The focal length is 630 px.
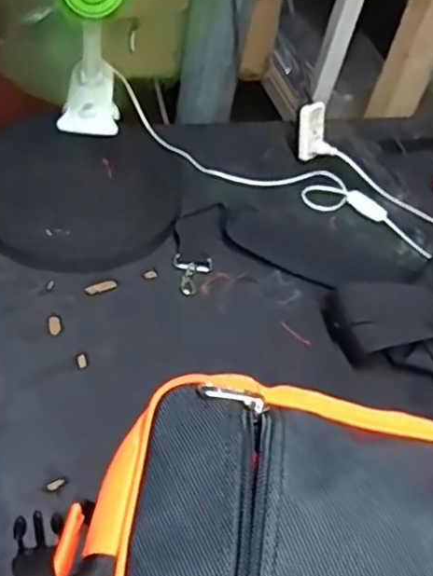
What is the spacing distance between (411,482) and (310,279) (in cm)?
47.9

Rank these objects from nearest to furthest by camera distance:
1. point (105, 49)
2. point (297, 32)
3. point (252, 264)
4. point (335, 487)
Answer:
point (335, 487), point (252, 264), point (105, 49), point (297, 32)

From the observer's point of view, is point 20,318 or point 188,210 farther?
point 188,210

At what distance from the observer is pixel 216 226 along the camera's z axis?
2.687 ft

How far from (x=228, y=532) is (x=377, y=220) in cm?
66.1

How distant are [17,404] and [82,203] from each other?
0.295 m

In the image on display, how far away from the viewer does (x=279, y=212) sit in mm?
893

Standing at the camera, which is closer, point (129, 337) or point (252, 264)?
point (129, 337)

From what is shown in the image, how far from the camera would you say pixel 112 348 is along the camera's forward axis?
682 millimetres

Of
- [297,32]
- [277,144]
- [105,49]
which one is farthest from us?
[297,32]

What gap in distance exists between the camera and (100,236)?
0.770m

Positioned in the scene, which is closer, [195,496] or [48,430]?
[195,496]

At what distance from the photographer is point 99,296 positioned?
2.390 ft

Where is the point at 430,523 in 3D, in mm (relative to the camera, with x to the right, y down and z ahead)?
(111, 124, 342)

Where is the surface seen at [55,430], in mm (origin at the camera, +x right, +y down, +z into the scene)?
(-157, 138, 590)

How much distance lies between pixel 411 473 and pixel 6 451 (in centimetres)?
36.5

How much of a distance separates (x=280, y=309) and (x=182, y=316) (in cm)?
12.0

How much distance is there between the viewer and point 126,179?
82.3cm

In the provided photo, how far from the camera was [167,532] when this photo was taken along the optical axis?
322mm

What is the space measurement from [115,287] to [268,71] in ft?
3.269

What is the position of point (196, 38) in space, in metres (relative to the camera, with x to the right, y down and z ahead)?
(-0.043, -0.468, 1.211)

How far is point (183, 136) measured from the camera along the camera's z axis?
990 millimetres

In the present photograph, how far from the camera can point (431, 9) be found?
1161 mm
